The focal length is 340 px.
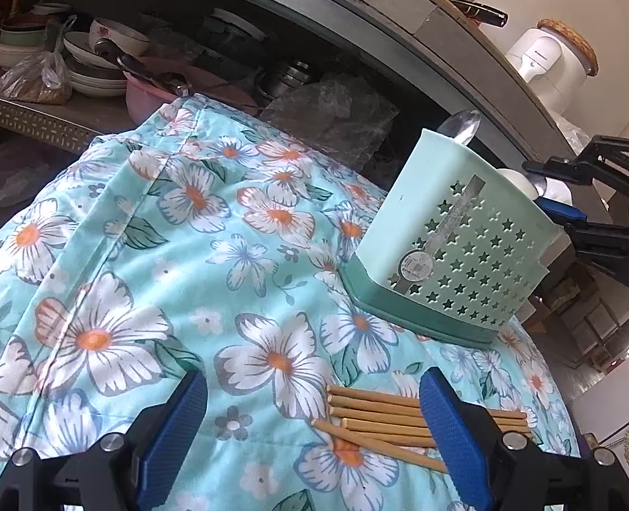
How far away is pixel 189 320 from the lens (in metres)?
0.165

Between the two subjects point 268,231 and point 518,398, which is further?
point 518,398

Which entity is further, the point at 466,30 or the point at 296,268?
the point at 466,30

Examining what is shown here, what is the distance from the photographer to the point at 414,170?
247 millimetres

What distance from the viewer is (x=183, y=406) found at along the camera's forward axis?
90 millimetres

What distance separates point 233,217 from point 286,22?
695 millimetres

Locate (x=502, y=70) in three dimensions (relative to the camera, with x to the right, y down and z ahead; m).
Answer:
(0.257, -0.264, 0.371)

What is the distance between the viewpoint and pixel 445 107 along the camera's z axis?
454mm

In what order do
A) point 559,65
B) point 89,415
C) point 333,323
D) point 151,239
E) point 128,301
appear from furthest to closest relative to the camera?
point 559,65 > point 333,323 > point 151,239 > point 128,301 > point 89,415

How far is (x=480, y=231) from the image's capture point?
223mm

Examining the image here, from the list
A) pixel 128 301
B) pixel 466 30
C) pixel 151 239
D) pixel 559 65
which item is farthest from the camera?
pixel 559 65

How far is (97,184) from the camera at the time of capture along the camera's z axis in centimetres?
19.7

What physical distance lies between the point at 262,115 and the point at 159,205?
41.8 centimetres

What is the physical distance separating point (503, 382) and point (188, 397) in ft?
1.025

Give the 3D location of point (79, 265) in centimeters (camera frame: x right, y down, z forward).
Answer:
(-12.3, 0.2, 14.9)

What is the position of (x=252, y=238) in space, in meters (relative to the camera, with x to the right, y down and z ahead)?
(-0.043, -0.012, 0.233)

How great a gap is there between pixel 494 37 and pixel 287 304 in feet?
3.532

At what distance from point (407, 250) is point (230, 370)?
145 millimetres

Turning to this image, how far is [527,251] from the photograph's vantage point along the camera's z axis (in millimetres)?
237

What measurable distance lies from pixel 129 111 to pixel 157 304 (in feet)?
1.759

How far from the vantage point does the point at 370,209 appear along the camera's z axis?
14.68 inches

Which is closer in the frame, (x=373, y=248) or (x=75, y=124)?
(x=373, y=248)

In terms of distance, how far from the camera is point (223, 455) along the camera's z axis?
12.3cm
